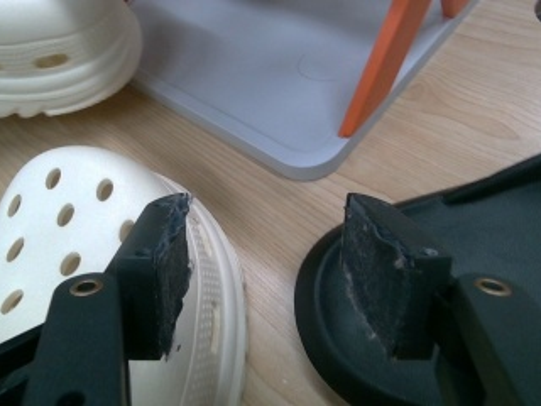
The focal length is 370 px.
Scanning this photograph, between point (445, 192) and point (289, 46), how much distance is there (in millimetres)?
142

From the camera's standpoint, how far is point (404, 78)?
222 millimetres

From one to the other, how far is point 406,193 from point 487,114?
2.62 inches

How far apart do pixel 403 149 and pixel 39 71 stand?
0.685 ft

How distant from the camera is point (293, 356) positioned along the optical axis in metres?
0.16

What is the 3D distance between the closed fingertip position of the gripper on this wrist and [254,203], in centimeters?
8.7

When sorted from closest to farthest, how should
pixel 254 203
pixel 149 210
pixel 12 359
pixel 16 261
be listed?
pixel 12 359
pixel 149 210
pixel 16 261
pixel 254 203

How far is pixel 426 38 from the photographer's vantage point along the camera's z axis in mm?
232

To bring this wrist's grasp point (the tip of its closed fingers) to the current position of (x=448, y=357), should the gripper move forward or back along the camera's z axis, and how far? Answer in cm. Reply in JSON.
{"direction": "back", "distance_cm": 4.2}

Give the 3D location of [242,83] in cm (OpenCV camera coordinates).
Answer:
(-1.8, -7.6, 23.4)

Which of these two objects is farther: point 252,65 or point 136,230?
point 252,65

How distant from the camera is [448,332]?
7.1 centimetres

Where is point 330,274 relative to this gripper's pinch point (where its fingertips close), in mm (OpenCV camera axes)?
(26, 23, 39)

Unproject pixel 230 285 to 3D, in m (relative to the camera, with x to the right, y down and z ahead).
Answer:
(-0.017, 0.035, 0.157)

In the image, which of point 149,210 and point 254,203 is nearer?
point 149,210

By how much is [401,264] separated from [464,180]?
0.14m

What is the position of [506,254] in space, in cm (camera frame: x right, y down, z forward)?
(8.8, 2.0, 14.7)

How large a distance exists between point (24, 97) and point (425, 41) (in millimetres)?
246

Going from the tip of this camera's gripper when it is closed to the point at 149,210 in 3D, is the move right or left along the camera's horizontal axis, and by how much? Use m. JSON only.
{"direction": "left", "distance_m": 0.028}

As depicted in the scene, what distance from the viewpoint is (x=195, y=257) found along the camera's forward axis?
0.13m

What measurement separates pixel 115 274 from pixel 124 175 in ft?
0.29

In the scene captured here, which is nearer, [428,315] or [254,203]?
[428,315]

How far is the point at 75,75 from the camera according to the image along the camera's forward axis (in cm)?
20.6

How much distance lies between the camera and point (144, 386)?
0.304 ft

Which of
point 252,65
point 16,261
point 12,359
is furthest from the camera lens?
point 252,65

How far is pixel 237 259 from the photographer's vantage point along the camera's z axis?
0.588ft

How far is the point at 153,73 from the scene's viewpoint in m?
0.26
